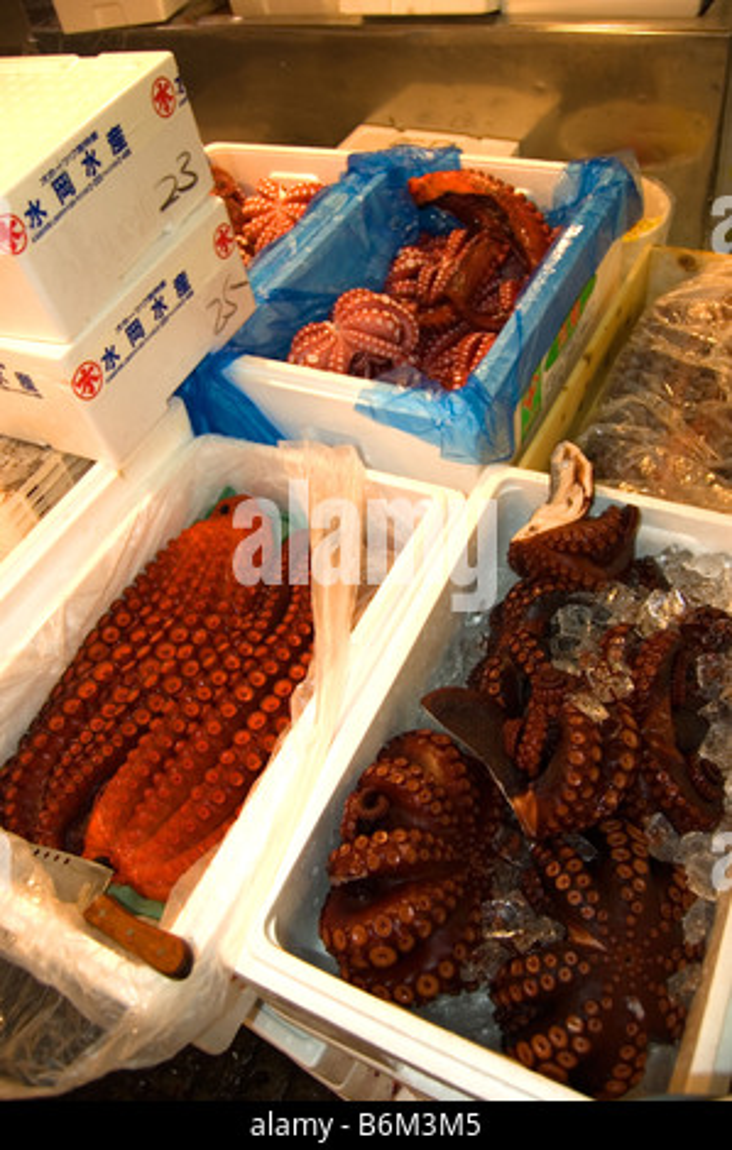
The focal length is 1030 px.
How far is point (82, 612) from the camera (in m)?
1.124
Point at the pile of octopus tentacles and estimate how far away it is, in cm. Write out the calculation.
Location: (436, 289)
Endpoints: (339, 373), (532, 201)
Size in pixels = sqrt((532 - 339)^2 + (373 - 201)^2) = 259 px
Real size ≈ 33.3 cm
Distance = focal length * real size / size in pixels = 1030 * 33.3 / 259 = 132.4 cm
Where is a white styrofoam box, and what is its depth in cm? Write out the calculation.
Location: (351, 395)
Endpoints: (238, 385), (615, 287)
Size in pixels = sqrt((615 - 238)^2 + (385 - 287)^2) = 390 px
Real size ≈ 45.3 cm
Distance = focal length * real size / size in pixels = 1030 * 45.3 / 390 = 119.6 cm
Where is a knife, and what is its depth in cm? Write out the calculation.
Location: (111, 911)
Endpoints: (3, 833), (187, 975)
Size in pixels = sqrt((187 - 3)^2 + (975 - 833)^2) = 232 px
Real size ≈ 18.8 cm
Distance = focal length * real size / size in pixels = 1030 * 18.8 / 232 = 83.5 cm
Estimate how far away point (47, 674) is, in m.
1.096
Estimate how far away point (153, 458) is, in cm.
119.4
